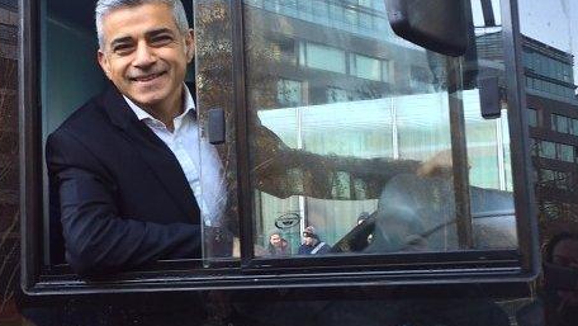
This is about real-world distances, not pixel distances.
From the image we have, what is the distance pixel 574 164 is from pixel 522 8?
0.30 metres

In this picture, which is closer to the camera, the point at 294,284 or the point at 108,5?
the point at 294,284

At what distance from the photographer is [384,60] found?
1.82 metres

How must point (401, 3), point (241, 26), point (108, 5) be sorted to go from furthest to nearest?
point (108, 5) > point (241, 26) > point (401, 3)

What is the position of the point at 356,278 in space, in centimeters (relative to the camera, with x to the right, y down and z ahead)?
(13, 22, 173)

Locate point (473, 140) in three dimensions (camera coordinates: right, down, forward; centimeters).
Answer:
(34, -4, 174)

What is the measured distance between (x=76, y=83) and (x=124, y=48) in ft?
0.68

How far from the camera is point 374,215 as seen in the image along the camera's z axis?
1799 millimetres

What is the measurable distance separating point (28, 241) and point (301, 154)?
0.63 meters

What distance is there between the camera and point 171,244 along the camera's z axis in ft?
6.34

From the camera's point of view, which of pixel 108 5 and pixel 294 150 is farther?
pixel 108 5

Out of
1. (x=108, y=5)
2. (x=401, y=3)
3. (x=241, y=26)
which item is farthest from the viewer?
(x=108, y=5)

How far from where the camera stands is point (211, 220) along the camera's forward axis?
1.87 meters

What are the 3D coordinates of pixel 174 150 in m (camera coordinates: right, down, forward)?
(-0.28, -0.03, 2.21)

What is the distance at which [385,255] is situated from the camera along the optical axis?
1754mm

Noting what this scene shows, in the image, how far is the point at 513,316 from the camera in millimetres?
1630

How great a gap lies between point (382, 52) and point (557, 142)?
1.23ft

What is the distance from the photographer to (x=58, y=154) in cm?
205

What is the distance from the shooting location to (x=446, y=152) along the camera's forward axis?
5.80ft

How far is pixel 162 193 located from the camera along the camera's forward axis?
2112 mm

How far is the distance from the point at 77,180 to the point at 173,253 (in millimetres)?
285

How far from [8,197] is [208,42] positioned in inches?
22.3
